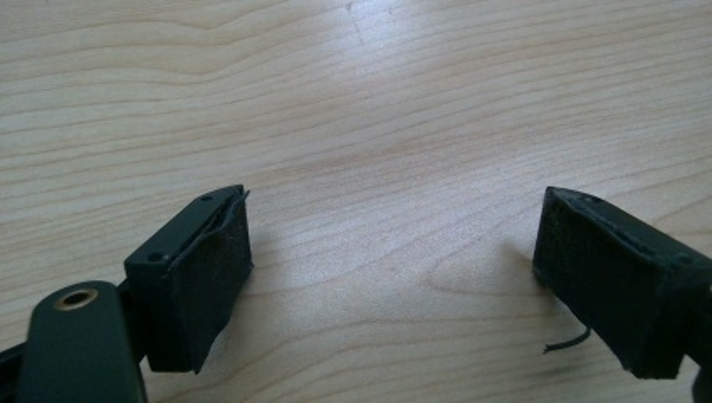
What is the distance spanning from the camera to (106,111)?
0.132 metres

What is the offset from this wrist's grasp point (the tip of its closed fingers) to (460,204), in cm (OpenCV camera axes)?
(2.3, -0.7, 0.0)

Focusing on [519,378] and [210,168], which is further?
[210,168]

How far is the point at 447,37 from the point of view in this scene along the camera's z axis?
0.473 feet

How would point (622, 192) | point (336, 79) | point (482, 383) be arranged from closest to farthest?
point (482, 383), point (622, 192), point (336, 79)

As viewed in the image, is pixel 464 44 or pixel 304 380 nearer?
pixel 304 380

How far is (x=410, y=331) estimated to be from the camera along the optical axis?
0.320 ft

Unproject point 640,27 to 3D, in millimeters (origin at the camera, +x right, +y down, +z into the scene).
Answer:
(115, -70, 146)

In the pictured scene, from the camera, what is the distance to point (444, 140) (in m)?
0.124

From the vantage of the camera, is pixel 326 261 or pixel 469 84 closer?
pixel 326 261

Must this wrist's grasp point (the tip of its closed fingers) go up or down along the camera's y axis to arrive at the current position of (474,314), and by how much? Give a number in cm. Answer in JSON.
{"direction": "down", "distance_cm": 2.3}

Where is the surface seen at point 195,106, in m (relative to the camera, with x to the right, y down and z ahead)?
(-0.058, -0.035, 0.132)

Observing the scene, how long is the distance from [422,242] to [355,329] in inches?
1.25

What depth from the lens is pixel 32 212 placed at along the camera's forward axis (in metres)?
0.115

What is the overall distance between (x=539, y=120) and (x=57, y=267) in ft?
0.529

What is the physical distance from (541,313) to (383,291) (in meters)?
0.043

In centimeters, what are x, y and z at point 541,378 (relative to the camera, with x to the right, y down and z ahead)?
(4.7, 4.5, 9.2)

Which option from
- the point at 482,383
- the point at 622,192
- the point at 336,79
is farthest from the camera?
the point at 336,79

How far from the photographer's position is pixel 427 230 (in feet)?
0.361

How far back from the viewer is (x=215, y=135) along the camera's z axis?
12.7 centimetres

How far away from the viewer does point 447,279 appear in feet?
0.340

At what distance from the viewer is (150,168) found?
0.398 feet

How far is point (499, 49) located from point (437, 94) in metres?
0.034

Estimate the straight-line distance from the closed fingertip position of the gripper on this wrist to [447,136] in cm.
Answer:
3.8

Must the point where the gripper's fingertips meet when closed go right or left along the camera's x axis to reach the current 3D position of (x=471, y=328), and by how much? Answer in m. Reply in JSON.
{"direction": "right", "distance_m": 0.021}

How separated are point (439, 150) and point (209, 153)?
0.255 ft

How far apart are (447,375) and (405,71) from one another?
10.4 centimetres
